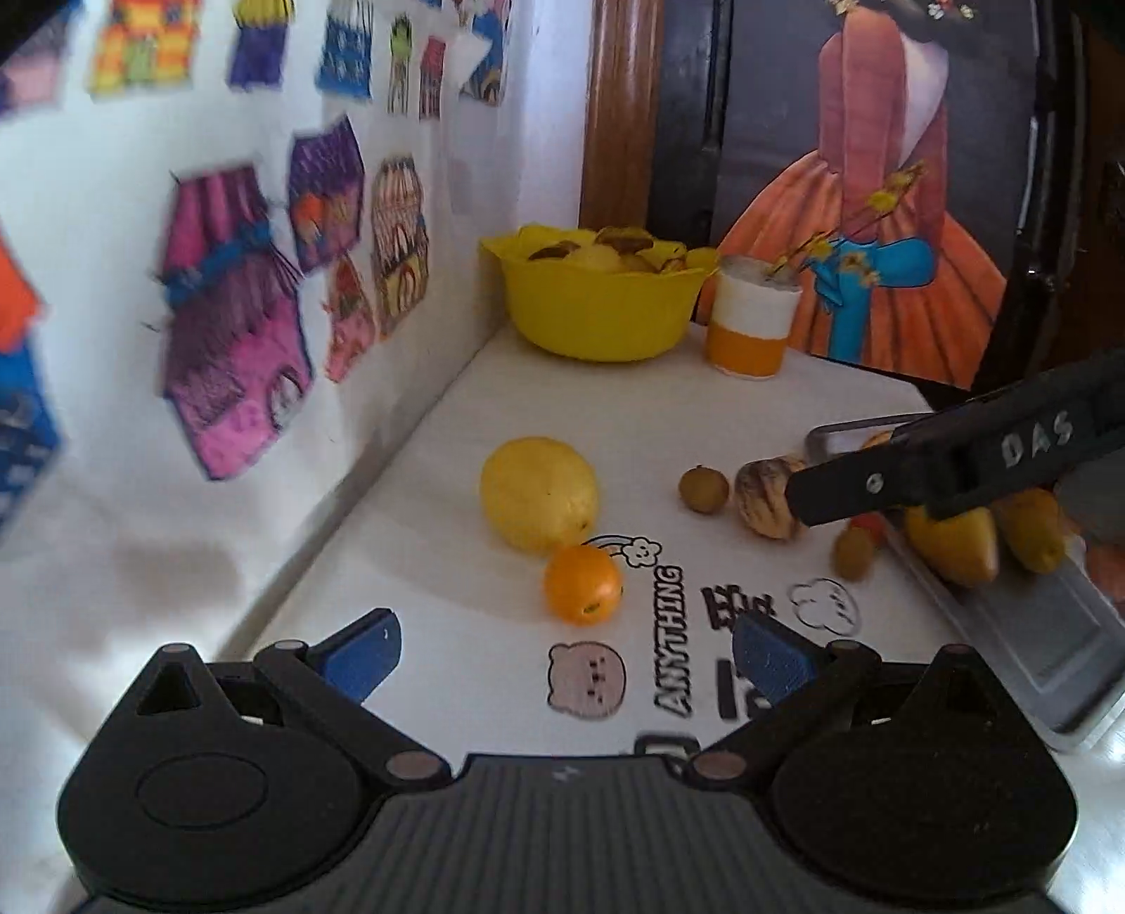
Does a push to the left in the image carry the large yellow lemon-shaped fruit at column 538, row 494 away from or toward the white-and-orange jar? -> Away from
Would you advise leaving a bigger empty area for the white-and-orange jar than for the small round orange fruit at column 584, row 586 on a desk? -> Yes
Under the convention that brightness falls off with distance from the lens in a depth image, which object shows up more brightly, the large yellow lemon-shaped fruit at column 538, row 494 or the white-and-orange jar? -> The large yellow lemon-shaped fruit
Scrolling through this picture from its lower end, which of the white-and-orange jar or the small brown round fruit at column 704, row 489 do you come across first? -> The small brown round fruit
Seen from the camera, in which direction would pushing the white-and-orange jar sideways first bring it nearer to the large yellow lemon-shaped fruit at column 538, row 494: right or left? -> Left
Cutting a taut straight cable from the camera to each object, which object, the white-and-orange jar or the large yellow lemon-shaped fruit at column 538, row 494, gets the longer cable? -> The white-and-orange jar
